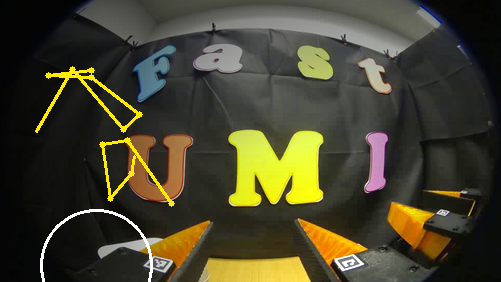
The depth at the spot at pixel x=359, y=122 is 57.2 cm.
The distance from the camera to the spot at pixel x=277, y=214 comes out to 53.0 cm.
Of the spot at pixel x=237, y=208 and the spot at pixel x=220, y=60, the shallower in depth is the spot at pixel x=237, y=208.
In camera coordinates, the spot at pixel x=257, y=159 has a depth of 56.8 cm.
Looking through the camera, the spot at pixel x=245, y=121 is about 60.5 cm away.
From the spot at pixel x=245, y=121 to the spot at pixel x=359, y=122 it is 46.8 cm.
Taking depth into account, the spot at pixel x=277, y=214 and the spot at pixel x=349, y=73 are 78.1 cm apart.
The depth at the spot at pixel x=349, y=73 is 64.0 cm.
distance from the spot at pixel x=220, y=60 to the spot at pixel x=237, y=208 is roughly 68.9 cm
